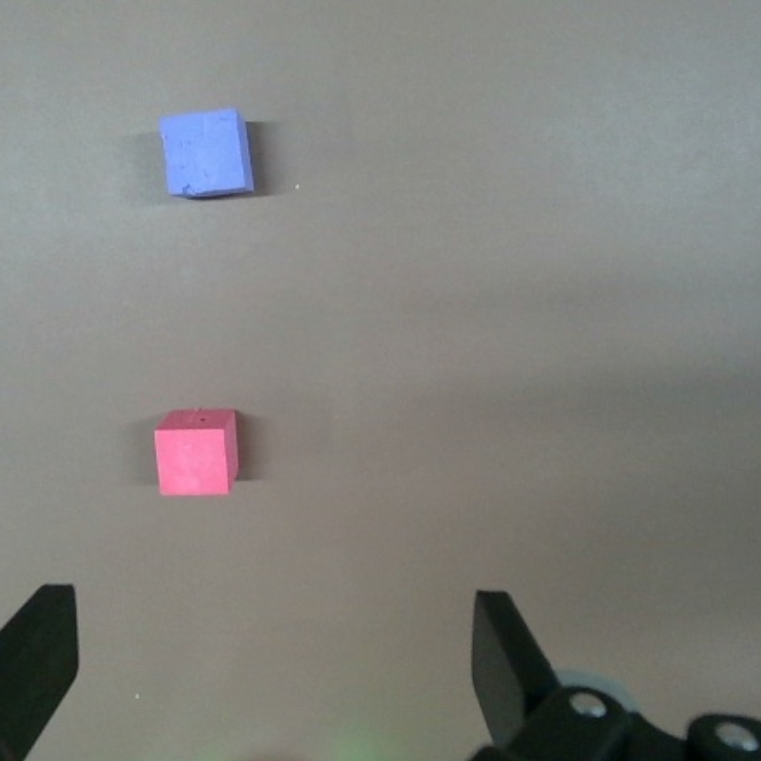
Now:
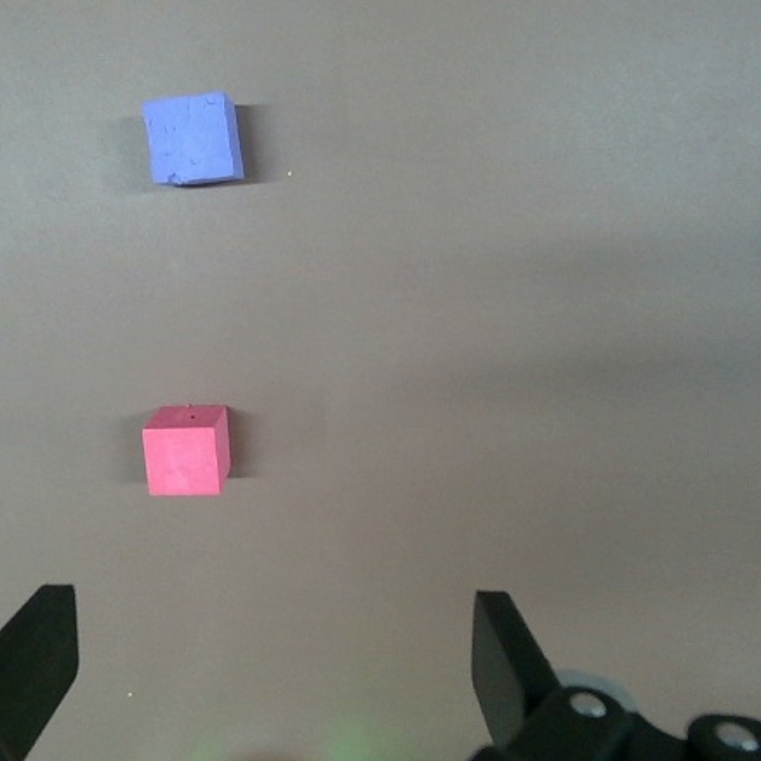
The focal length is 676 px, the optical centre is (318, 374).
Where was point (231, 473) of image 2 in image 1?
[239, 475]
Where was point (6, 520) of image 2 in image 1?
[19, 521]
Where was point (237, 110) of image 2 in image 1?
[248, 126]
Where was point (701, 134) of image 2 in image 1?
[689, 150]
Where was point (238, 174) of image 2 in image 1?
[249, 187]
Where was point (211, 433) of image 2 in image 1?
[220, 435]
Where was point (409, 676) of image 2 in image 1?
[412, 678]
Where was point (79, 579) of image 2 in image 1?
[86, 579]
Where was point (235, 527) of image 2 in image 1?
[242, 529]
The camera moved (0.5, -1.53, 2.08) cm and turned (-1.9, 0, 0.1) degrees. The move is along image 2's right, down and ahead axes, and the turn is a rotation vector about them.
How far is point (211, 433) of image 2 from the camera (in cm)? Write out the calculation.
Same point in image 1: (220, 435)
Lens distortion: small
Without the rotation = (220, 435) rotated by (1.9, 0, -0.1) degrees = (220, 413)
Shift in y = 413 - 433 = -20 px
Pixels from centre = 413 - 374 = 39 px
Depth = (focal length * move down - pixels from centre * move ahead) / shift = (676 * (-1.53) - 39 * 2.08) / (-20) = (-1034.28 - 81.12) / (-20) = -1115.4 / (-20) = 55.8 cm
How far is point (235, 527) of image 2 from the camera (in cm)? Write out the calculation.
Same point in image 1: (242, 529)
Lens distortion: small
Without the rotation = (242, 529) rotated by (1.9, 0, -0.1) degrees = (243, 506)
Shift in y = 506 - 527 = -21 px
Pixels from centre = 506 - 374 = 132 px
Depth = (focal length * move down - pixels from centre * move ahead) / shift = (676 * (-1.53) - 132 * 2.08) / (-21) = (-1034.28 - 274.56) / (-21) = -1308.84 / (-21) = 62.3 cm
